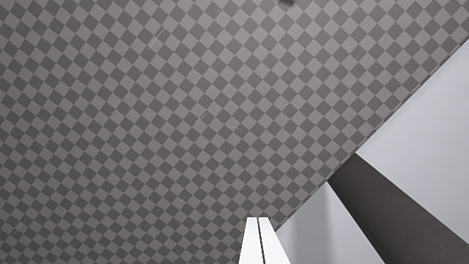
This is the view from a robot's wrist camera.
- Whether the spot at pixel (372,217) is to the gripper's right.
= yes
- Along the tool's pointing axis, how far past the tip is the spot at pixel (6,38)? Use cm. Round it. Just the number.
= 14
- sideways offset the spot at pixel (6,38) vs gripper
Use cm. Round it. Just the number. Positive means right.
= -21
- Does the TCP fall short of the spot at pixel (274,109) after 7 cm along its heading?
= yes
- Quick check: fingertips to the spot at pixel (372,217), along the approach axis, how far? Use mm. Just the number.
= 234
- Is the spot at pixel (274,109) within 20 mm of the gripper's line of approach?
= no
